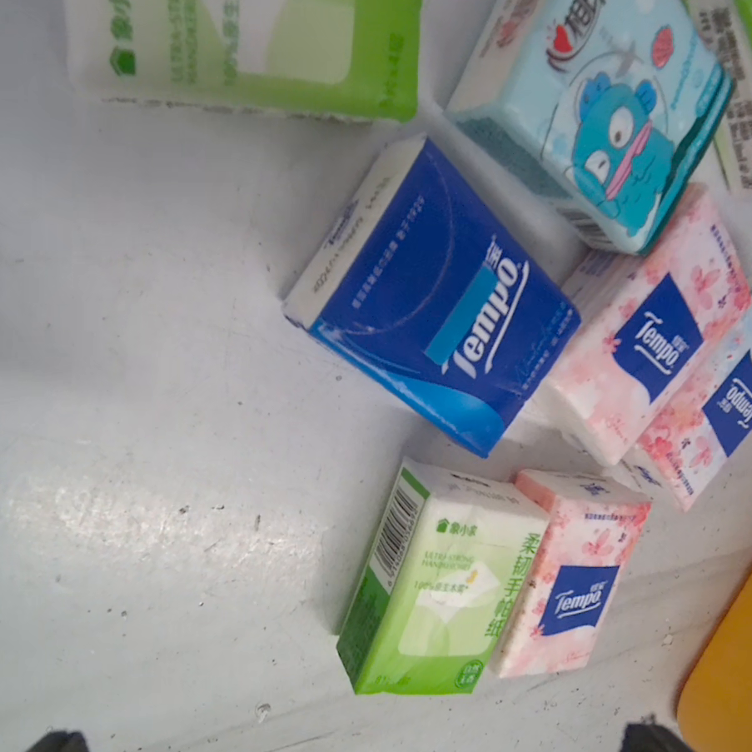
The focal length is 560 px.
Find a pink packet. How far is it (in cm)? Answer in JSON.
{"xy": [664, 303], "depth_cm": 17.3}
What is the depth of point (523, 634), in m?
0.209
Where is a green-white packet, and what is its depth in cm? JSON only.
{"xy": [236, 19], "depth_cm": 10.6}
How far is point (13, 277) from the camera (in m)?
0.131
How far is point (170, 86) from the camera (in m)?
0.108
